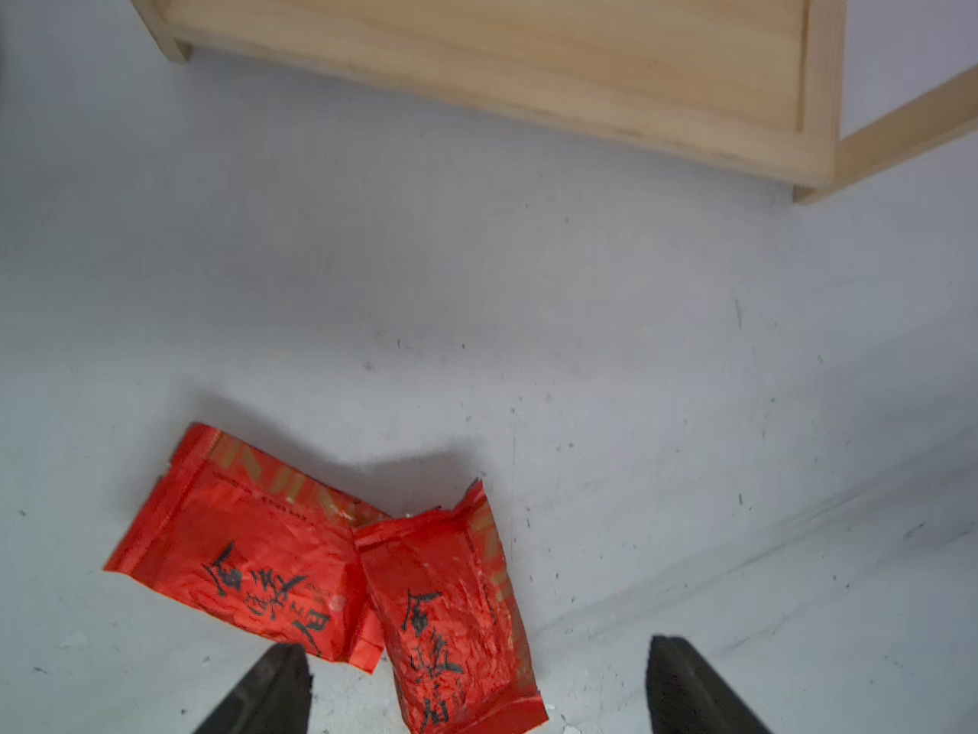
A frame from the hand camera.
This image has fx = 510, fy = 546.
Could the gripper sweep through the whole left half of the photo and hit the red packet @ (x=237, y=540)?
A. yes
B. no
A
Were the red packet @ (x=237, y=540) exchanged with an item placed at the very middle of the picture, in which direction, left or right, would the red packet @ (x=237, y=540) be carried?
A. left
B. right
B
